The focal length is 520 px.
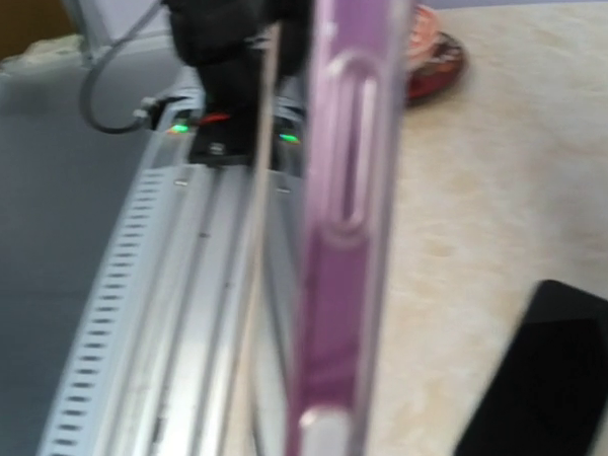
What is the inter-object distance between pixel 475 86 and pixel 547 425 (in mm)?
343

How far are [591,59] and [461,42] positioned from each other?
0.144m

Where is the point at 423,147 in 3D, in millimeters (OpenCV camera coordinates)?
(105, -71, 448)

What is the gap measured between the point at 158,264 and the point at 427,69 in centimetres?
32.2

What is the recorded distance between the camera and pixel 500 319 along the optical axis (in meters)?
0.325

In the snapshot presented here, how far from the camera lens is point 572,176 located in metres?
0.394

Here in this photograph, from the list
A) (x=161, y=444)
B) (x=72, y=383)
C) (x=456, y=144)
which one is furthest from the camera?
(x=456, y=144)

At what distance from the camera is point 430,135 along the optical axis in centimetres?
45.7

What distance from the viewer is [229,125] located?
1.638 ft

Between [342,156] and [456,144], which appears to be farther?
[456,144]

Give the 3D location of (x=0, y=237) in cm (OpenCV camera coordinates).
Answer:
(-30.6, 1.0, 47.5)

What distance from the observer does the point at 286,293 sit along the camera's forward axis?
14.53 inches

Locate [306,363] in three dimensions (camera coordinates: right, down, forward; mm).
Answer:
(0, 15, 56)

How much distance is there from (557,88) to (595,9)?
0.644 ft

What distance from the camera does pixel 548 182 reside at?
394mm

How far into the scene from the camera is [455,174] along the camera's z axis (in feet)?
1.374

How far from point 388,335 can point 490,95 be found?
0.279m

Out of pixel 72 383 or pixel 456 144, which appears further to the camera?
pixel 456 144

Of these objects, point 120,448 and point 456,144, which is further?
point 456,144

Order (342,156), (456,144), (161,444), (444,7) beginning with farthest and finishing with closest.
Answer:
(444,7) → (456,144) → (161,444) → (342,156)

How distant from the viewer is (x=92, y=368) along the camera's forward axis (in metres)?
0.354

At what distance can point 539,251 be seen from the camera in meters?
0.353

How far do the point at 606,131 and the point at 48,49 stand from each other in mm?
792
